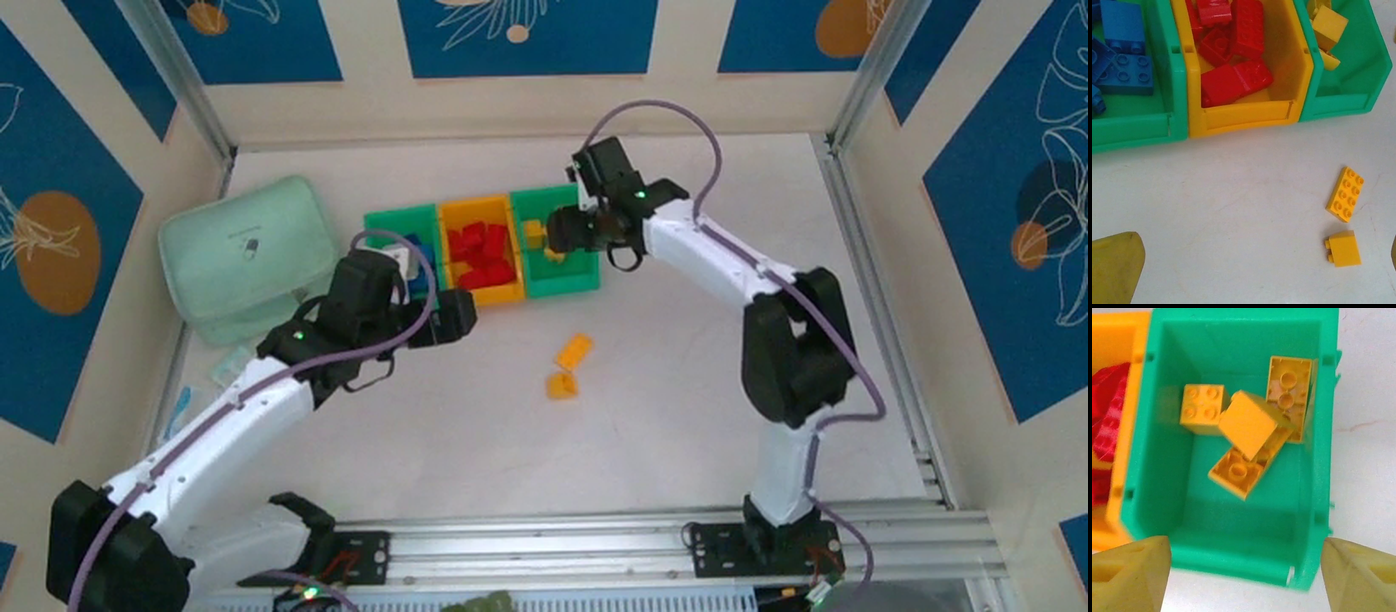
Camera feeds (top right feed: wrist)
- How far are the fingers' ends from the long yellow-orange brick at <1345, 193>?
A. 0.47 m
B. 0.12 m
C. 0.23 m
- C. 0.23 m
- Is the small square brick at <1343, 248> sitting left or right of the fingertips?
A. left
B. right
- B. right
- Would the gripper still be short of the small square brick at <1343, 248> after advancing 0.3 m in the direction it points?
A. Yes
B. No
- B. No
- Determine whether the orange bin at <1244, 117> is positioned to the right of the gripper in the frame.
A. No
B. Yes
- A. No
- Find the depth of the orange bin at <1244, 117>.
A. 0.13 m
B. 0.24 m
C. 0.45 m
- B. 0.24 m
